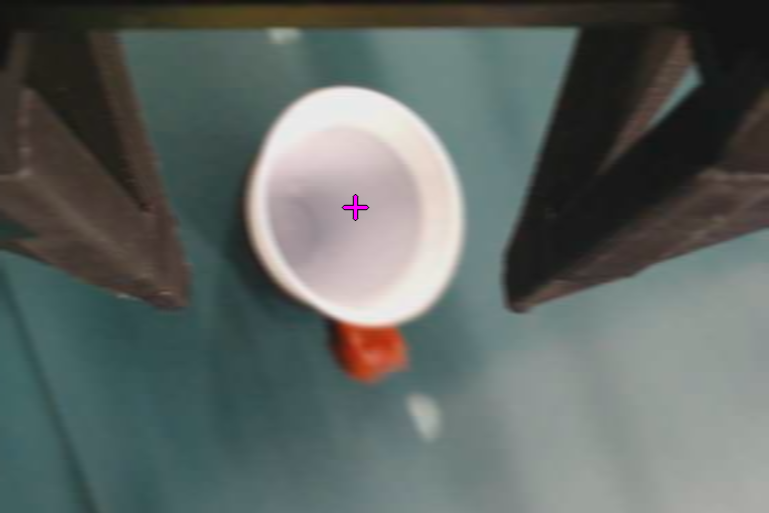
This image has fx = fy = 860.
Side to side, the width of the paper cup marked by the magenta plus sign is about 83 mm.
